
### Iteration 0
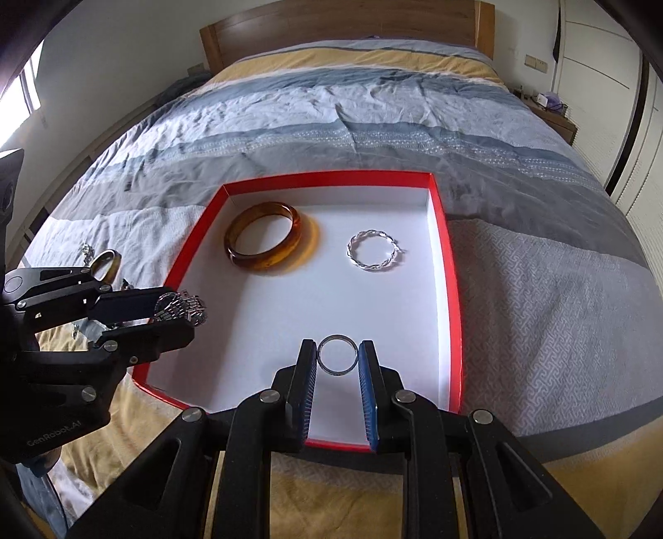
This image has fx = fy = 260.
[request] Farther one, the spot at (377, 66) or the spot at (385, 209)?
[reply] The spot at (377, 66) is the farther one.
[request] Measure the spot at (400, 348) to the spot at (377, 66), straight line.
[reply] roughly 110.9 centimeters

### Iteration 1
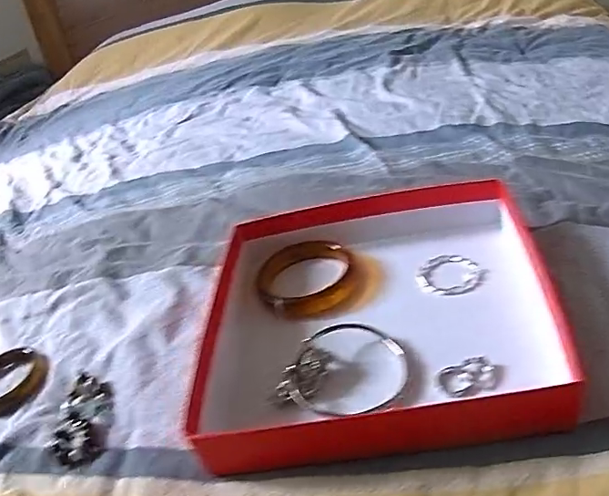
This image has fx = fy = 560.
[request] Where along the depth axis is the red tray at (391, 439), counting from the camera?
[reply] I'd estimate 26.3 centimeters.
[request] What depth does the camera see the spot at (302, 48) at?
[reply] I'd say 118.3 centimeters.
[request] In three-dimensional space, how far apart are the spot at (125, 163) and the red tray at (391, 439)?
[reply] About 66.8 centimeters.

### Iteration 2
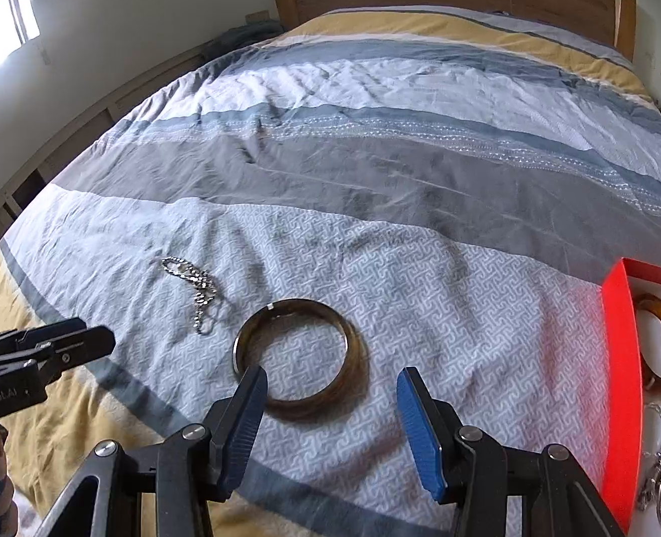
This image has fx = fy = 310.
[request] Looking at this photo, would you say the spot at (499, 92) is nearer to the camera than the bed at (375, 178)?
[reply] No

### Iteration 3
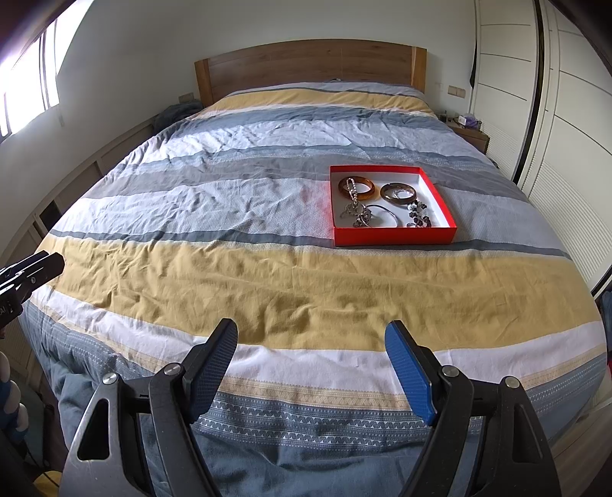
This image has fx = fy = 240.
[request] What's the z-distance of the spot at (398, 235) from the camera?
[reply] Somewhere near 34.1 centimeters.
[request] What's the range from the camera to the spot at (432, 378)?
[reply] About 6.9 centimeters.
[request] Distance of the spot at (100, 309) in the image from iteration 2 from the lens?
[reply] Depth: 23.2 centimeters.
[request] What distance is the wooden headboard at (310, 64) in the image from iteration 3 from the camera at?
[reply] Roughly 133.1 centimeters from the viewpoint.
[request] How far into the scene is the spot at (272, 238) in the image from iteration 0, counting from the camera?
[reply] About 22.8 centimeters from the camera.
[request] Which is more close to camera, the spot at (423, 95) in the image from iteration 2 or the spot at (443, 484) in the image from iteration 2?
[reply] The spot at (443, 484) in the image from iteration 2 is closer to the camera.
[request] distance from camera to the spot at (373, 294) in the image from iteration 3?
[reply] Its depth is about 29.6 centimeters.
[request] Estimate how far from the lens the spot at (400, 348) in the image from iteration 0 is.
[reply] It's roughly 16.0 centimeters from the lens.
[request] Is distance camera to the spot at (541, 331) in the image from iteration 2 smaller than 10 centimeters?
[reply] No
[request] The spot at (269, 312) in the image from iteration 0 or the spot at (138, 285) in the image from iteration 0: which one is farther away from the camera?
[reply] The farther one is the spot at (138, 285) in the image from iteration 0.
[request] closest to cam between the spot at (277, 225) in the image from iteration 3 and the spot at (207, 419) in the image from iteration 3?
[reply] The spot at (207, 419) in the image from iteration 3 is nearer.
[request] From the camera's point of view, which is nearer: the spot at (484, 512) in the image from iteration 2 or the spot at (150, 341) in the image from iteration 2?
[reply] That's the spot at (484, 512) in the image from iteration 2.
